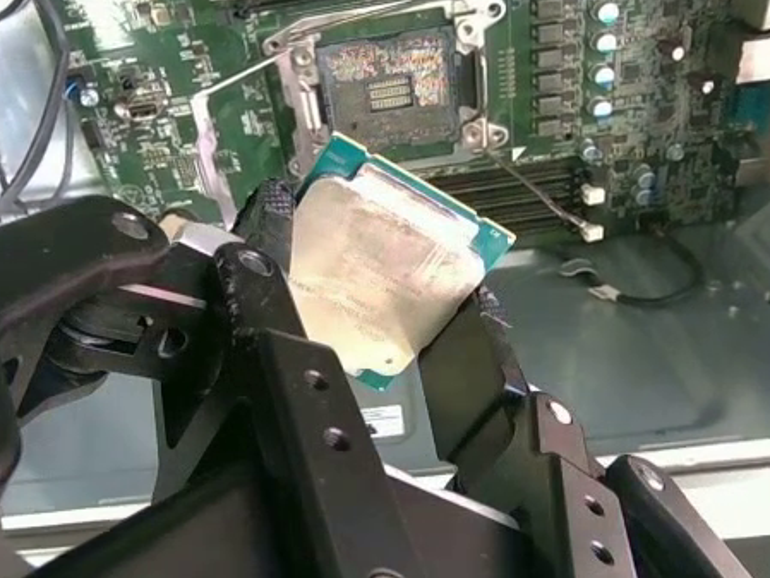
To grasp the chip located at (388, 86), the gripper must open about 5.7 cm.
